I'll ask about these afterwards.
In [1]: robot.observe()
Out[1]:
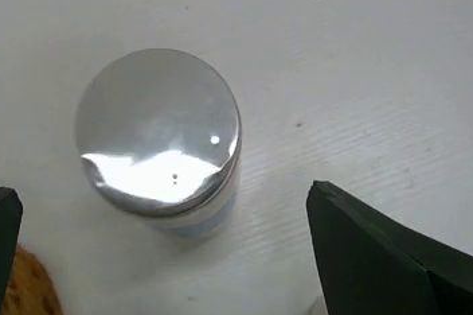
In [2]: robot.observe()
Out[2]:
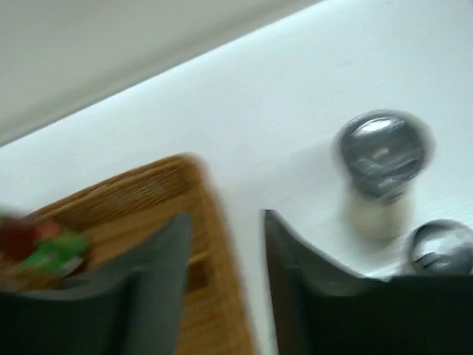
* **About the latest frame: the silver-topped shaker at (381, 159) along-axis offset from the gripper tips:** 78 mm
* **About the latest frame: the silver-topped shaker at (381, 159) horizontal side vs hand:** Right
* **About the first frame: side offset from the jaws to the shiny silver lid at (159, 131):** Left by 2 mm
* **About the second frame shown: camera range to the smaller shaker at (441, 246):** 222 mm
